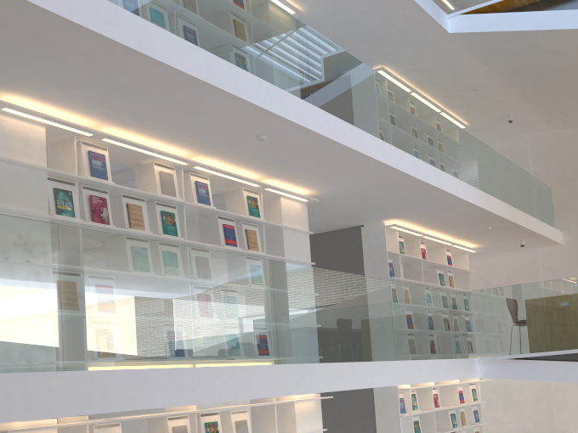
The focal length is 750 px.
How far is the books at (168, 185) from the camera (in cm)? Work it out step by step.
Edges: (166, 171), (169, 196)
Physical span ≈ 20.1 cm
Span in the image = √((169 − 166)² + (196 − 171)²) = 25 px
Distance from the camera = focal length × physical span ÷ span in the image = 750 × 20.1 ÷ 25 = 603.0 cm
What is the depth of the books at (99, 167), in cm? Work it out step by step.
Edges: (97, 151), (100, 179)
Physical span ≈ 20.3 cm
Span in the image = √((100 − 97)² + (179 − 151)²) = 28 px
Distance from the camera = focal length × physical span ÷ span in the image = 750 × 20.3 ÷ 28 = 543.8 cm
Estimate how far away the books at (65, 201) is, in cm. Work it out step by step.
Edges: (62, 188), (65, 216)
Physical span ≈ 19.2 cm
Span in the image = √((65 − 62)² + (216 − 188)²) = 28 px
Distance from the camera = focal length × physical span ÷ span in the image = 750 × 19.2 ÷ 28 = 514.3 cm
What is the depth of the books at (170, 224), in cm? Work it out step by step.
Edges: (167, 211), (171, 235)
Physical span ≈ 20.2 cm
Span in the image = √((171 − 167)² + (235 − 211)²) = 24 px
Distance from the camera = focal length × physical span ÷ span in the image = 750 × 20.2 ÷ 24 = 631.2 cm
